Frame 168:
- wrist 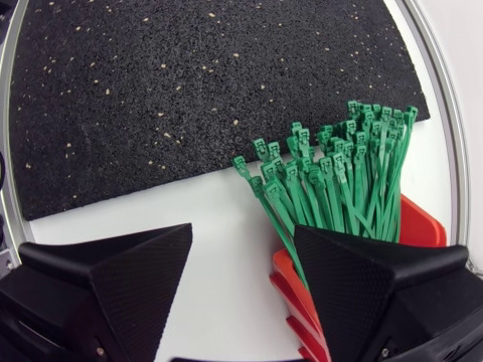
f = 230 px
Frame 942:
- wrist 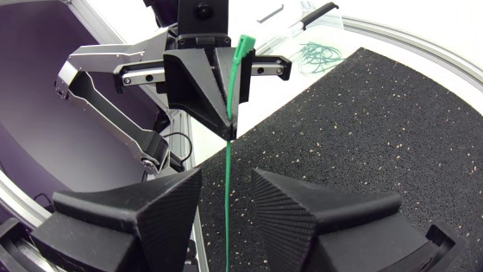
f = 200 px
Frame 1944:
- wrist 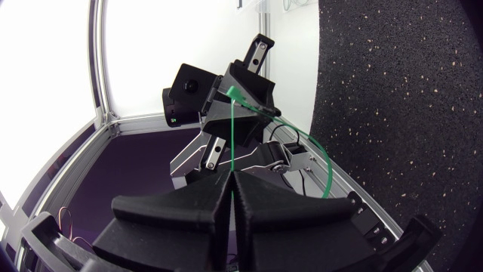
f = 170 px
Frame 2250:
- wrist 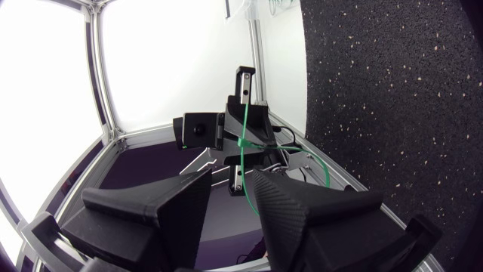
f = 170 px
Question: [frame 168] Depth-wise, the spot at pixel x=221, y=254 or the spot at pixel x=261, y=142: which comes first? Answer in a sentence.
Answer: It looks like the spot at pixel x=261, y=142 is nearer.

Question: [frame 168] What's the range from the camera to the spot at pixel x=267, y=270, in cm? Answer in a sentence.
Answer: I'd say 23.4 centimetres.

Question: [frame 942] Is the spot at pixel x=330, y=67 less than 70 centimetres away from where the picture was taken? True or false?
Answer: True.

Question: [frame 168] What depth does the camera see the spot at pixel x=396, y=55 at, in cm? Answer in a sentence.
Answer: The camera is 25.9 centimetres from the spot at pixel x=396, y=55.

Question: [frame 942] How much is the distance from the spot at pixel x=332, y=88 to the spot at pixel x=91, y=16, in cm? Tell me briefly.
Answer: Around 83.5 centimetres.

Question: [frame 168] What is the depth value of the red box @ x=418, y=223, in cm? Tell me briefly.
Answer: Depth: 16.4 centimetres.

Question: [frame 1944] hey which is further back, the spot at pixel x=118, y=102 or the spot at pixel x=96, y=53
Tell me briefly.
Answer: Looks like the spot at pixel x=118, y=102.

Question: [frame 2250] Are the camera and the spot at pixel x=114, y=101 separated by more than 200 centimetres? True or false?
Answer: False.

